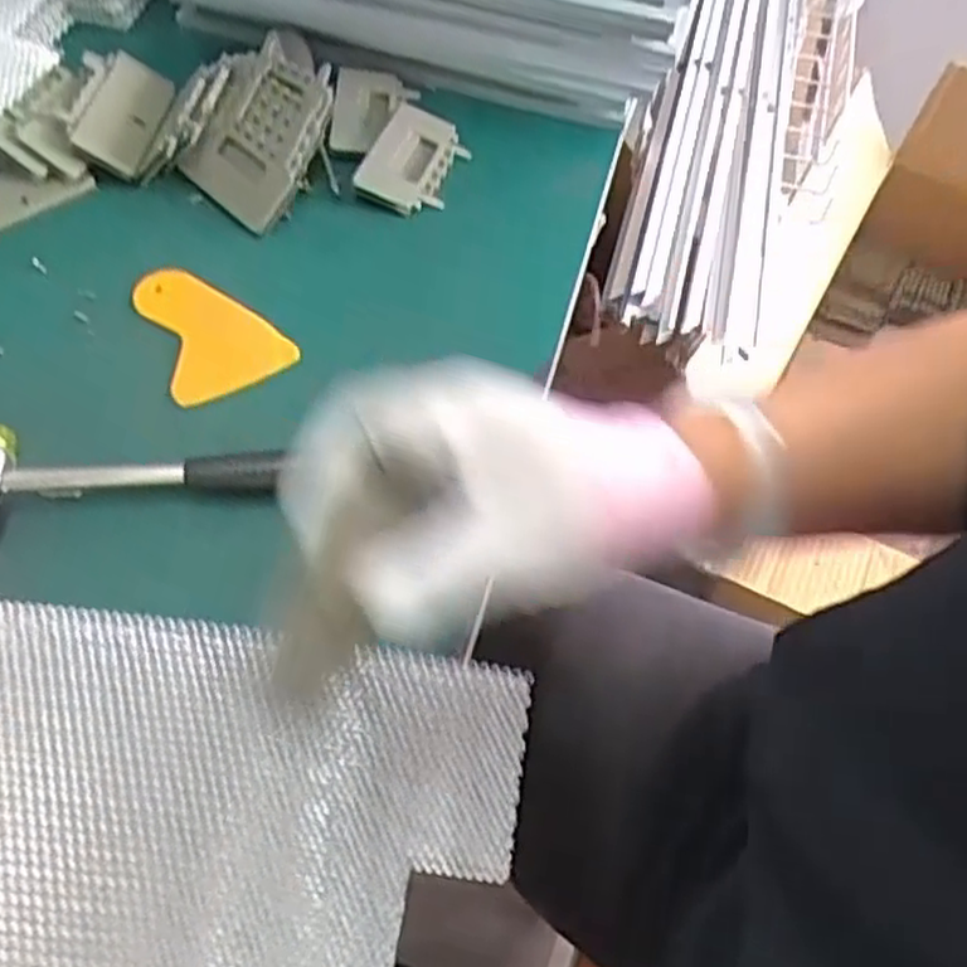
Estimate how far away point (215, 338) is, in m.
0.531
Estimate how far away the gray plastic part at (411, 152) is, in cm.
61.4
